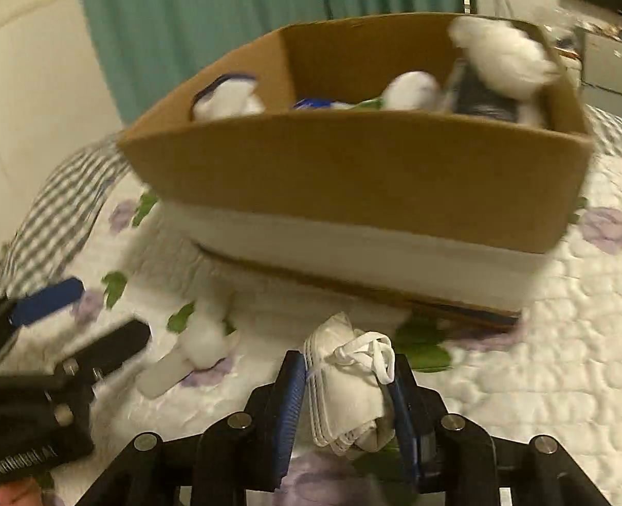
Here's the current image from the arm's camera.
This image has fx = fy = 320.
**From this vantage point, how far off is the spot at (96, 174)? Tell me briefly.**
Around 342 millimetres.

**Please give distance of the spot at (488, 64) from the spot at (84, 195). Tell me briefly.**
About 427 millimetres, straight-line.

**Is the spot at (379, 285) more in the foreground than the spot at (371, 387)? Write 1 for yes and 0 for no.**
0

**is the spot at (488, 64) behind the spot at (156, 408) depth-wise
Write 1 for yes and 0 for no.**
0

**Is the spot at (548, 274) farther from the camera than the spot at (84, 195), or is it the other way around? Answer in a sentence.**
The spot at (84, 195) is the farther one.

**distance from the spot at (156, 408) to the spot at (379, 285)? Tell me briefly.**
Approximately 145 millimetres.

